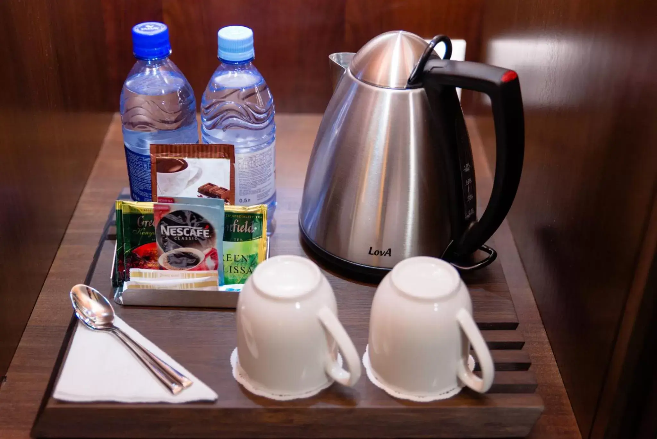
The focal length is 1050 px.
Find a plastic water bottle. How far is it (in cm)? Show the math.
Location: (242, 118)
Opposite edges: (226, 28), (268, 233)
Apparent size = sqrt((268 - 226)^2 + (233 - 28)^2) = 209 px
True size: about 21.0 cm
Distance from the camera = focal length * true size / apparent size = 1050 * 21.0 / 209 = 105.5 cm
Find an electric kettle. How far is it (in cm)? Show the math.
Location: (407, 159)
Opposite edges: (358, 272), (450, 43)
Apparent size = sqrt((450 - 358)^2 + (272 - 43)^2) = 247 px
True size: about 20.7 cm
Distance from the camera = focal length * true size / apparent size = 1050 * 20.7 / 247 = 88.0 cm
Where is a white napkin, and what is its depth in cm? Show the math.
Location: (119, 371)
Opposite edges: (66, 361), (216, 393)
Apparent size = sqrt((216 - 66)^2 + (393 - 361)^2) = 153 px
True size: about 12.0 cm
Distance from the camera = focal length * true size / apparent size = 1050 * 12.0 / 153 = 82.4 cm
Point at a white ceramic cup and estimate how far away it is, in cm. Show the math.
Location: (292, 330)
Opposite edges: (267, 259), (312, 391)
Apparent size = sqrt((312 - 267)^2 + (391 - 259)^2) = 139 px
True size: about 10.3 cm
Distance from the camera = focal length * true size / apparent size = 1050 * 10.3 / 139 = 77.8 cm
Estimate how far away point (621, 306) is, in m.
0.779
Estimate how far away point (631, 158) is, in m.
0.771
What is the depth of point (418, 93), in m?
0.867
